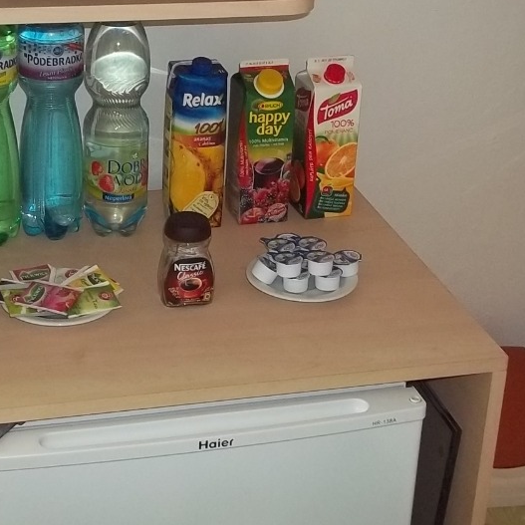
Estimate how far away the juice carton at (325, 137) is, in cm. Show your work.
Opposite edges: (329, 57), (323, 217)
True size ≈ 23.1 cm
Apparent size = √((329 - 323)² + (217 - 57)²) = 160 px
Focal length ≈ 1180 px
Distance from the camera = focal length · true size / apparent size = 1180 · 23.1 / 160 = 170.4 cm
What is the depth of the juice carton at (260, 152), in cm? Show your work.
Opposite edges: (262, 61), (256, 224)
True size ≈ 23.2 cm
Apparent size = √((262 - 256)² + (224 - 61)²) = 163 px
Distance from the camera = focal length · true size / apparent size = 1180 · 23.2 / 163 = 168.0 cm
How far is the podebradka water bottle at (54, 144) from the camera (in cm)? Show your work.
Opposite edges: (50, 25), (50, 238)
True size ≈ 28.5 cm
Apparent size = 238 - 25 = 213 px
Distance from the camera = focal length · true size / apparent size = 1180 · 28.5 / 213 = 157.9 cm
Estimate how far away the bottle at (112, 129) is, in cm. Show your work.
Opposite edges: (117, 23), (113, 234)
True size ≈ 28.7 cm
Apparent size = √((117 - 113)² + (234 - 23)²) = 211 px
Distance from the camera = focal length · true size / apparent size = 1180 · 28.7 / 211 = 160.5 cm
